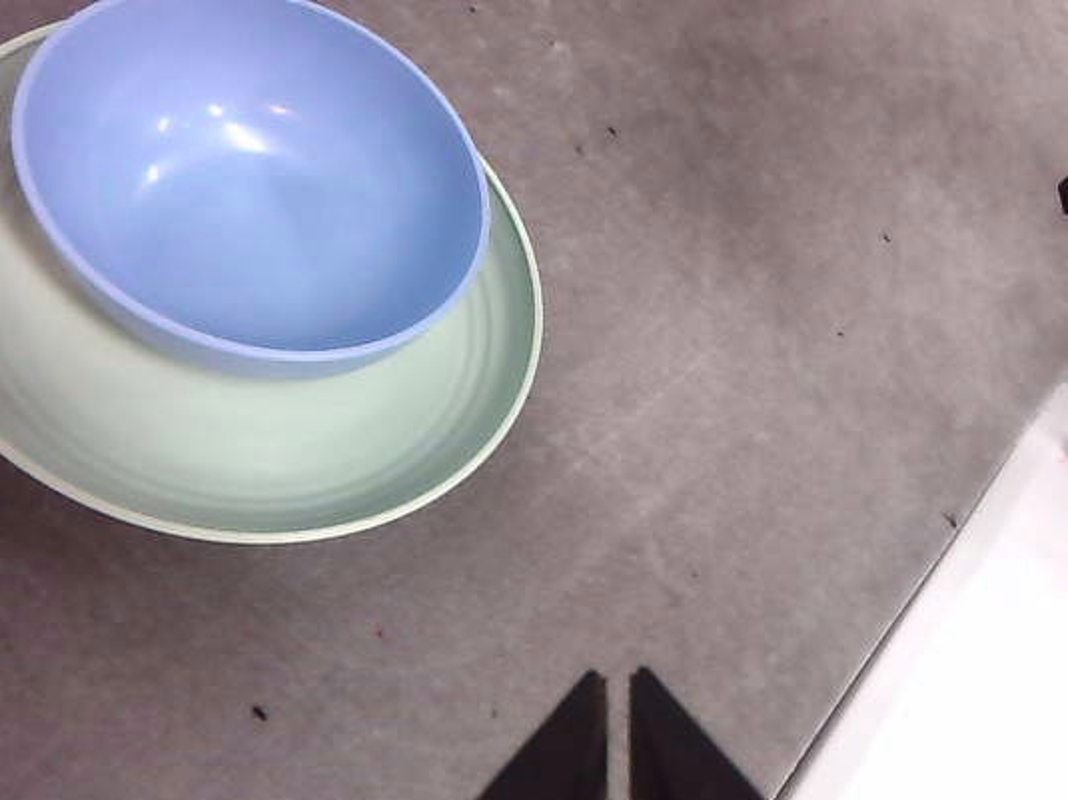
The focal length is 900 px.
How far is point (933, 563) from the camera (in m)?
0.431
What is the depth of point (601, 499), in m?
0.360
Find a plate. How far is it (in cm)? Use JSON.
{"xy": [162, 443], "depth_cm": 27.2}
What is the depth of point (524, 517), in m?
0.342
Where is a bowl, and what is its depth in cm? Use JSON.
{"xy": [248, 174], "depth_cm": 31.9}
